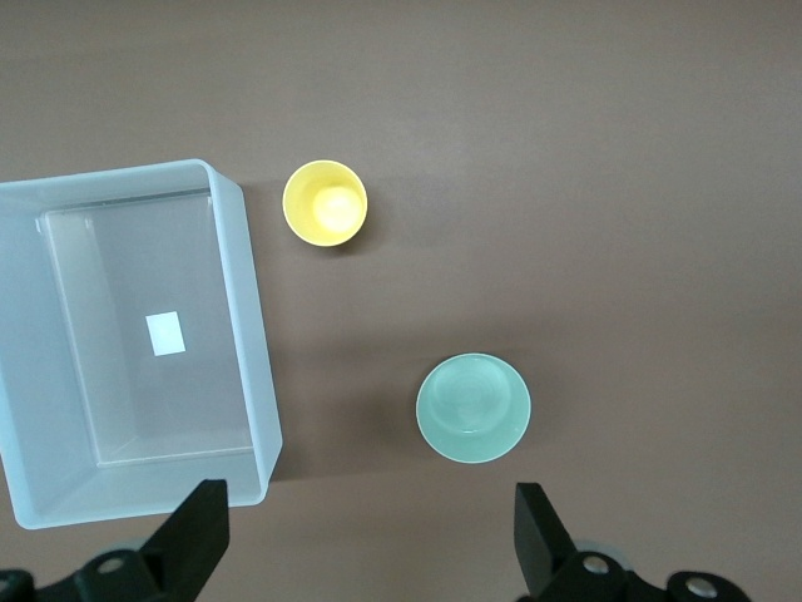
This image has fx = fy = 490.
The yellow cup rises 37mm from the table.
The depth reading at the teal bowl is 559mm.
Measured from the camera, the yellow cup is 515mm away.
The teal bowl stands 31mm high.
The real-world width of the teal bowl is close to 126mm.
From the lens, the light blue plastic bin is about 546mm away.
